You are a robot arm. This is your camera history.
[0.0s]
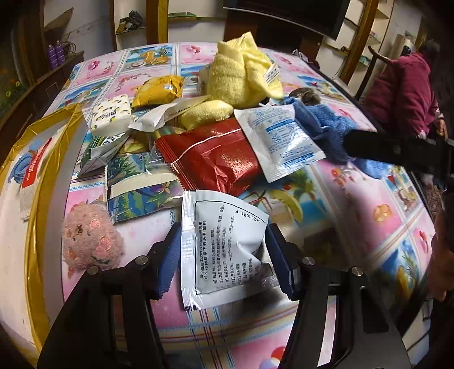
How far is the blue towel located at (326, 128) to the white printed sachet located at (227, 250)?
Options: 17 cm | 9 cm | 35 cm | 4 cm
17 cm
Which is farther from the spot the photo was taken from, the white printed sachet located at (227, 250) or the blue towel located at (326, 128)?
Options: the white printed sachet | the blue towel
the blue towel
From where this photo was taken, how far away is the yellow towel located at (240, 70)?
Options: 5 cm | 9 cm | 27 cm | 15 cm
15 cm
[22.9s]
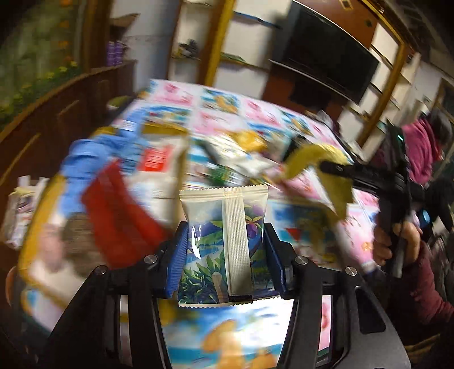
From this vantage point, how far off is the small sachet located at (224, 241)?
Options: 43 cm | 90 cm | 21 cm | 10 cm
10 cm
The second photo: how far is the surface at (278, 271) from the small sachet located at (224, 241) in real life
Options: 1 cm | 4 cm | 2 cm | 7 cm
4 cm
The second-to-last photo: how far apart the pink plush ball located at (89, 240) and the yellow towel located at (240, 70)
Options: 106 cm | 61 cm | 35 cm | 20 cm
20 cm
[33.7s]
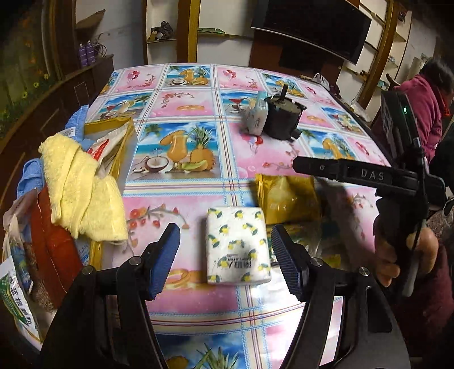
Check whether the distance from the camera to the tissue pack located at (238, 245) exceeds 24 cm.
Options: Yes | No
No
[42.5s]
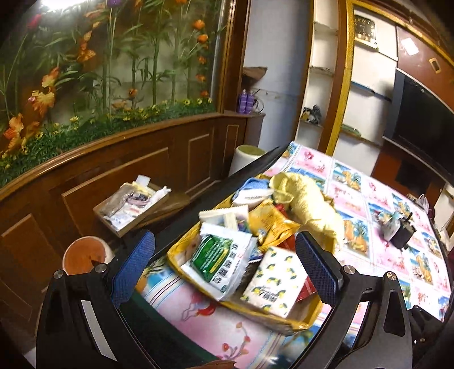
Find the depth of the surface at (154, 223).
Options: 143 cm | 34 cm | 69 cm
69 cm
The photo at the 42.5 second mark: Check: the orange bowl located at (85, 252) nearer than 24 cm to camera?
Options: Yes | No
No
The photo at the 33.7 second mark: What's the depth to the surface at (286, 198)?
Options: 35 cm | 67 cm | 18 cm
18 cm
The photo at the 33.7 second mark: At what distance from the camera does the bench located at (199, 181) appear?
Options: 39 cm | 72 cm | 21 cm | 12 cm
21 cm
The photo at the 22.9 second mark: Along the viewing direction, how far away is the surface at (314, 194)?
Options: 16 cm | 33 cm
33 cm
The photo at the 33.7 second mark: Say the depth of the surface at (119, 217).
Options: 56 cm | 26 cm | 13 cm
13 cm
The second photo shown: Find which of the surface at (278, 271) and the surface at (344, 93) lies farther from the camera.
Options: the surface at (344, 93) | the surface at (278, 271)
the surface at (344, 93)
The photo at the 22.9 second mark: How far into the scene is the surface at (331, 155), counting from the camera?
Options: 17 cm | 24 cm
24 cm
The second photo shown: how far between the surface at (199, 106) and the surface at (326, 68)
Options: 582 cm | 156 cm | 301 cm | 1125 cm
156 cm
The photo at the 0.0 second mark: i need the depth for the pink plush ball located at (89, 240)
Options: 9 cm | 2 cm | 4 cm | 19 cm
9 cm
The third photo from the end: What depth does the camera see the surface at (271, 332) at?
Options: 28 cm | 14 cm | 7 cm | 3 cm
14 cm
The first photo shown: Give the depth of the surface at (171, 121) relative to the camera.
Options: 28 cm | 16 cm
16 cm
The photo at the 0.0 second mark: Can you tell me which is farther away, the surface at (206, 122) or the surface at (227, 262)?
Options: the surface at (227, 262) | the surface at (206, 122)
the surface at (206, 122)
